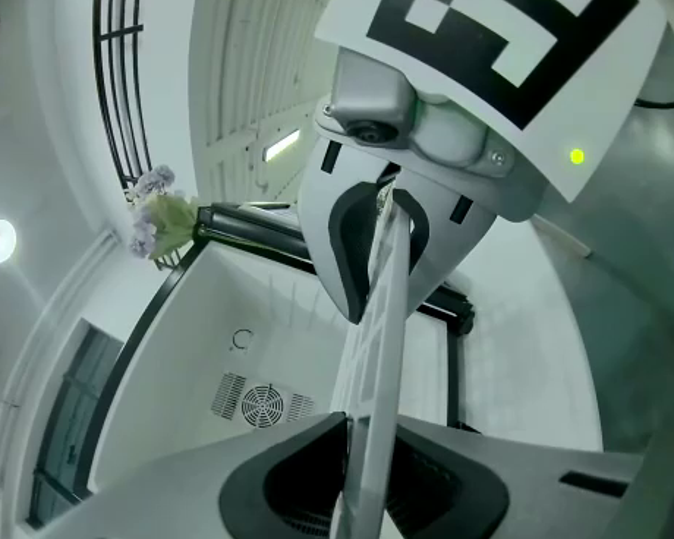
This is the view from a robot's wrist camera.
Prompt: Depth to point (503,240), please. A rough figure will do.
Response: Approx. 33 centimetres

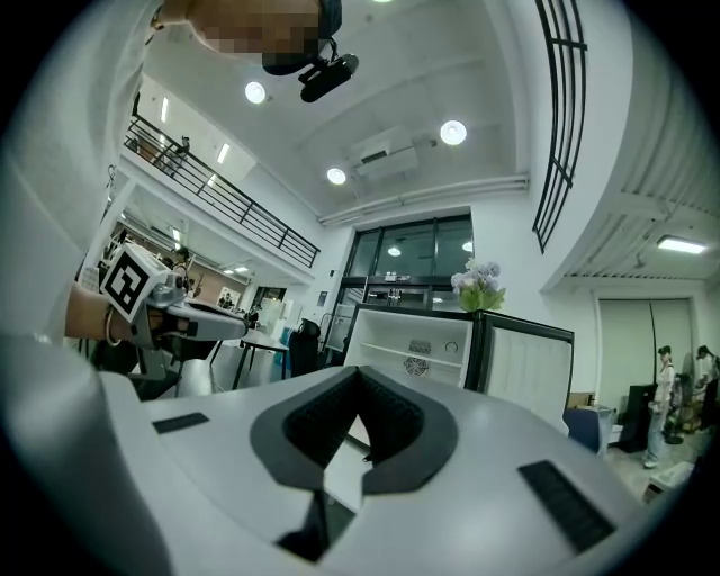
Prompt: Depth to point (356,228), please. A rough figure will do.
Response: Approx. 534 centimetres

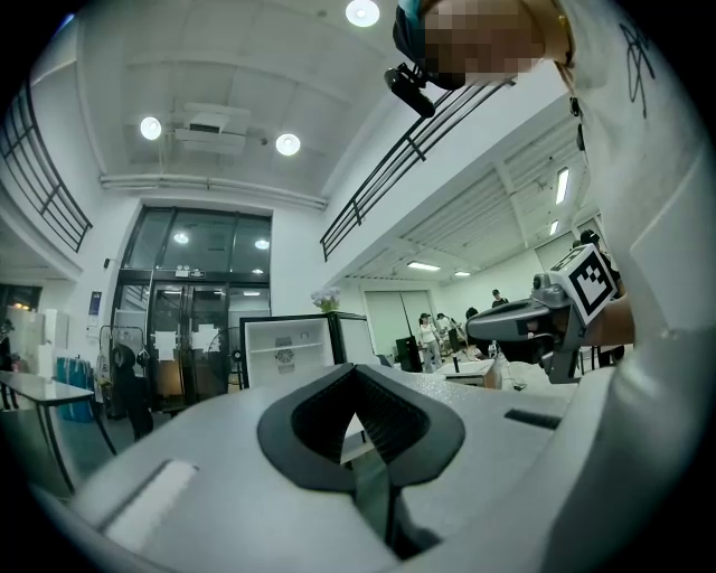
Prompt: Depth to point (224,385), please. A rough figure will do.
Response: Approx. 234 centimetres

